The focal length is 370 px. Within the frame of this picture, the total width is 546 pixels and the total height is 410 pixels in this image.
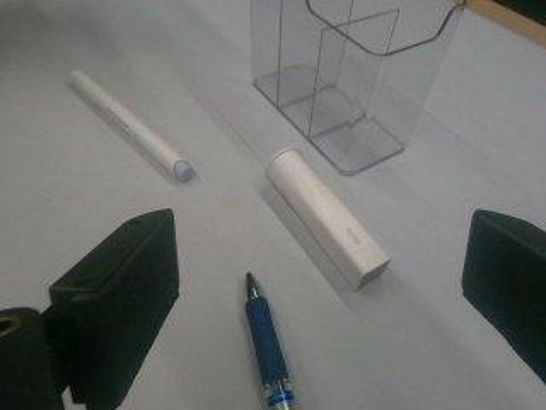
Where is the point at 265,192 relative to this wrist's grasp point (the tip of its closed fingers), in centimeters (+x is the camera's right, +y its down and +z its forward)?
(-1.6, -1.4, 12.2)

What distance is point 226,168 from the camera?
0.245m

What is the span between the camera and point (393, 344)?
0.579 ft

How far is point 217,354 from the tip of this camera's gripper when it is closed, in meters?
0.093

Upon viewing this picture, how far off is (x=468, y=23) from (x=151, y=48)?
13.03 inches

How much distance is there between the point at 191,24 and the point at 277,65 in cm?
16.0

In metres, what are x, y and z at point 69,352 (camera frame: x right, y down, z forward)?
(-0.033, 0.024, 0.061)

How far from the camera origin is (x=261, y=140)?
26.4cm

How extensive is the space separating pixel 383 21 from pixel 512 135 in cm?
14.3

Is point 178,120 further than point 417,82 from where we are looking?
Yes

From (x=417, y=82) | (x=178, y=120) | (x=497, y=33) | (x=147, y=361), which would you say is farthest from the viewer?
(x=497, y=33)

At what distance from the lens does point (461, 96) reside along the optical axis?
309 mm

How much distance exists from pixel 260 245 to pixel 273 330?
0.172 ft

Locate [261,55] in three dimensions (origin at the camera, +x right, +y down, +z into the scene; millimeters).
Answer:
(-8, -109, 271)

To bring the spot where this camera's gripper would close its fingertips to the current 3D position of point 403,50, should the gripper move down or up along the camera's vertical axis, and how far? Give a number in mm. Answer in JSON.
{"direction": "up", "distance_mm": 83}

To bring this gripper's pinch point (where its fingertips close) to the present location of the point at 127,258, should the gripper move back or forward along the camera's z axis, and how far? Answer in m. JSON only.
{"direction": "back", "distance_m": 0.043}

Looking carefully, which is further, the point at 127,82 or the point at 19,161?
the point at 127,82

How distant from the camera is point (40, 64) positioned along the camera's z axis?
0.313 m

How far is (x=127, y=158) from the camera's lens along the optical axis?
24.8 cm

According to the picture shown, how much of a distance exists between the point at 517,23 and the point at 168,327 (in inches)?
20.36

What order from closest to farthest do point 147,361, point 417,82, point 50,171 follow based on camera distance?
point 147,361 → point 417,82 → point 50,171

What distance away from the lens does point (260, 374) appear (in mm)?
160

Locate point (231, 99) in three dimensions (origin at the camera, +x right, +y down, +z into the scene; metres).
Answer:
(-0.033, -0.083, 0.293)

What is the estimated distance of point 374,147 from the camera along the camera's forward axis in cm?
23.8

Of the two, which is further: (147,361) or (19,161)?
(19,161)

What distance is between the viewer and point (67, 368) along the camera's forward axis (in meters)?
0.061

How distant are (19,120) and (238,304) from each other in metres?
0.214
